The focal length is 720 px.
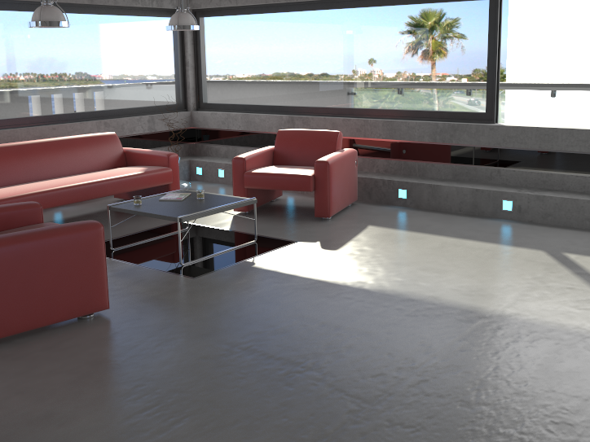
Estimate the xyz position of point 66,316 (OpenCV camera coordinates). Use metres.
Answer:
(-1.53, 0.64, 4.87)

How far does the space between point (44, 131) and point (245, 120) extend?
9.04 ft

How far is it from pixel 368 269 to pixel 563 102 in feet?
17.6

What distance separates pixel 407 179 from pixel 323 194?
1323 mm

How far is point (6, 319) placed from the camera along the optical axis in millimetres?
4586

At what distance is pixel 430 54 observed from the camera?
8532mm

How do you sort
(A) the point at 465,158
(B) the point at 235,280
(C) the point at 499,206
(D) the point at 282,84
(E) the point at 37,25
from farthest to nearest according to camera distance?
(D) the point at 282,84 > (A) the point at 465,158 > (C) the point at 499,206 > (E) the point at 37,25 > (B) the point at 235,280

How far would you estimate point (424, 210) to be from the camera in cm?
826

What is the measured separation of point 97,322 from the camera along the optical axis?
496 centimetres

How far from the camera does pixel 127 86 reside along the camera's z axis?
32.8ft

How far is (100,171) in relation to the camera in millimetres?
8265

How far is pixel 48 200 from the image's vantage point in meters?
7.08

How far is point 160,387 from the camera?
157 inches

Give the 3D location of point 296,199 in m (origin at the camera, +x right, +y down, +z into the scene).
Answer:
(0.02, -0.26, 8.99)

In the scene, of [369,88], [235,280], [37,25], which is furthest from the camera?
[369,88]

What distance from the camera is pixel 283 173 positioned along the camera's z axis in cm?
781

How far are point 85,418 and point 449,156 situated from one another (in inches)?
230

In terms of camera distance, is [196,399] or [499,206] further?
[499,206]

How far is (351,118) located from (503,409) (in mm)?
5948

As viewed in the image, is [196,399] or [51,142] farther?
[51,142]

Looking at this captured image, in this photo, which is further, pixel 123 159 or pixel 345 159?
pixel 123 159

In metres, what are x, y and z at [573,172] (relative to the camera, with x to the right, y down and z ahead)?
(2.94, -0.51, 7.62)

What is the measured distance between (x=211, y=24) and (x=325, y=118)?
8.24 feet
